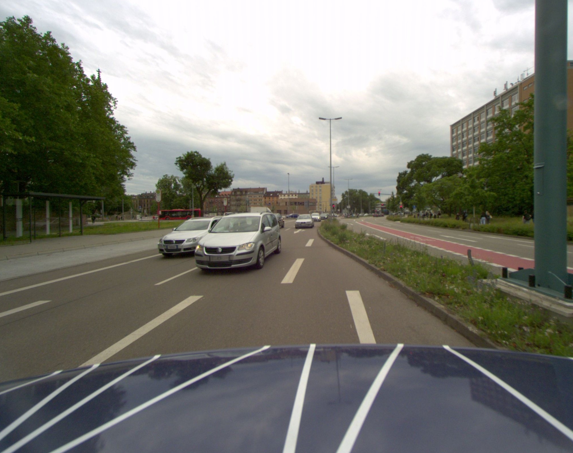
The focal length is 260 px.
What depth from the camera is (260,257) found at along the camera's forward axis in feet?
24.7

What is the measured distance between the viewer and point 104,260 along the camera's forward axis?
1156cm

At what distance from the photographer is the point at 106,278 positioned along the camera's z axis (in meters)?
8.15

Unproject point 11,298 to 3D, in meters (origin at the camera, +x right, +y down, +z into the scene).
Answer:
(-6.10, 1.58, 6.62)

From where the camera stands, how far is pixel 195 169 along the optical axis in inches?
1628

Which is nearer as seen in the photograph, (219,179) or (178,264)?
(178,264)

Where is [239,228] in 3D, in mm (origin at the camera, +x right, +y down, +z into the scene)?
(-1511, 55, 8990)

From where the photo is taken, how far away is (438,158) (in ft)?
238

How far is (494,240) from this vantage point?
51.0 ft

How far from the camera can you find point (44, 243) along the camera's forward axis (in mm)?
15709

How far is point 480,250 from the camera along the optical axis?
11.0 m

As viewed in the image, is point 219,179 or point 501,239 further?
point 219,179

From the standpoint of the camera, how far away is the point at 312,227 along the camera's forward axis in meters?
25.5

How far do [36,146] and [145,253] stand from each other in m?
20.0

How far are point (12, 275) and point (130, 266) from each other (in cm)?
311

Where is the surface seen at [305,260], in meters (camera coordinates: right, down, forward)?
(0.74, 1.17, 8.93)

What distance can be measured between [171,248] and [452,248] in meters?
12.3

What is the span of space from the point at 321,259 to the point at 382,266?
2488mm

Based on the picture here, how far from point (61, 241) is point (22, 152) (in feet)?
29.3

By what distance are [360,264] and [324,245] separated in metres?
5.62

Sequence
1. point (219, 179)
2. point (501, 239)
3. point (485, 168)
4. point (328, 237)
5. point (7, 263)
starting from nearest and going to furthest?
point (7, 263)
point (328, 237)
point (501, 239)
point (485, 168)
point (219, 179)

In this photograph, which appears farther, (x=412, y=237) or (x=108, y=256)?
(x=412, y=237)

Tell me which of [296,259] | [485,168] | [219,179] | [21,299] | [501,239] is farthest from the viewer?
[219,179]
